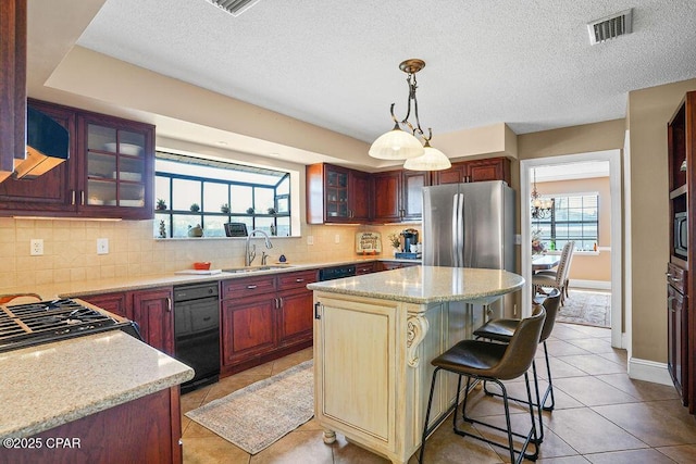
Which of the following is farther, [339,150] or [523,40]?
[339,150]

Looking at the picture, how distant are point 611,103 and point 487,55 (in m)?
1.75

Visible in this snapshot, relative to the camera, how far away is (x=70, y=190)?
250 centimetres

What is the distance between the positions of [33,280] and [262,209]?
7.39 feet

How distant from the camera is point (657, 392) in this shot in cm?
275

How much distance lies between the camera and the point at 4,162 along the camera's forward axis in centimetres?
67

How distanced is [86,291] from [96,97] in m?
1.24

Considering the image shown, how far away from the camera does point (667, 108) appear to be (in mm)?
2951

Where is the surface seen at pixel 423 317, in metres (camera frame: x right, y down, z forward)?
(0.36, 0.41, 1.74)

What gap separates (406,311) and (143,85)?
2.36m

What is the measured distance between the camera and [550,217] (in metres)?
8.04

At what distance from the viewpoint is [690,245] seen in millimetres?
2266

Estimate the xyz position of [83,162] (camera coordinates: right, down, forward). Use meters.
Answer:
(-1.85, -0.49, 2.56)

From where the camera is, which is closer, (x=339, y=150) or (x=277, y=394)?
(x=277, y=394)

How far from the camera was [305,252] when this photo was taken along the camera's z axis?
4617mm

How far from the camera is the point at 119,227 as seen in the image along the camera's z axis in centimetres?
302

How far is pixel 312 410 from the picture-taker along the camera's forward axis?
253 cm

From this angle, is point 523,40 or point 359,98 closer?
point 523,40

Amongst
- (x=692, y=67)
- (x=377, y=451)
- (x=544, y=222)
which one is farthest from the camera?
(x=544, y=222)

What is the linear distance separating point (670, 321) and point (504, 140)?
2.16 metres

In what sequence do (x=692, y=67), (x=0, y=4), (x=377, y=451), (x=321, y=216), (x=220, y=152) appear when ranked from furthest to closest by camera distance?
(x=321, y=216) > (x=220, y=152) > (x=692, y=67) > (x=377, y=451) > (x=0, y=4)

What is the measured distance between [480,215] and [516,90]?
54.7 inches

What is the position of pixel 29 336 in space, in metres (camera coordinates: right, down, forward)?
(-1.05, 0.34, 1.21)
